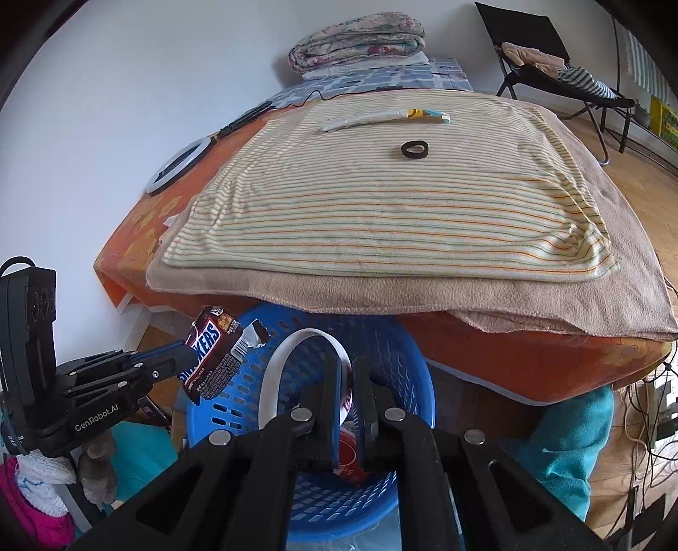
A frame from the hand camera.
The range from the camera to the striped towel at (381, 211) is 23 cm.
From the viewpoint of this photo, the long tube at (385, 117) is 33 cm away.
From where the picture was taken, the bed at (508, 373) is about 24 cm away.
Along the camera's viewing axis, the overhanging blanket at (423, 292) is 18 cm out.
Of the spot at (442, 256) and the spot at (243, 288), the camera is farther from the spot at (243, 288).
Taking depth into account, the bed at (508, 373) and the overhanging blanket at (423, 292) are 18 cm apart.
